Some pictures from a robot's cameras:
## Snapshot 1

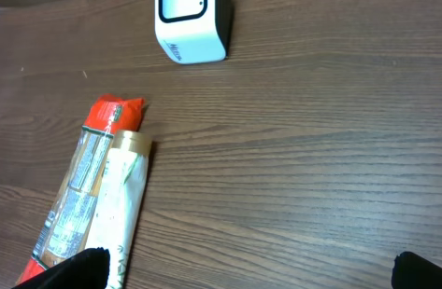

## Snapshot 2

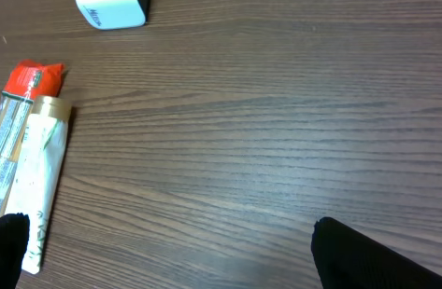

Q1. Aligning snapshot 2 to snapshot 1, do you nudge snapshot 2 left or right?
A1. right

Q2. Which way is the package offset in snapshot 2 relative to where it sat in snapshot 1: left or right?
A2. left

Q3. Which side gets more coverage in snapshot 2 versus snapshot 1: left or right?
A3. right

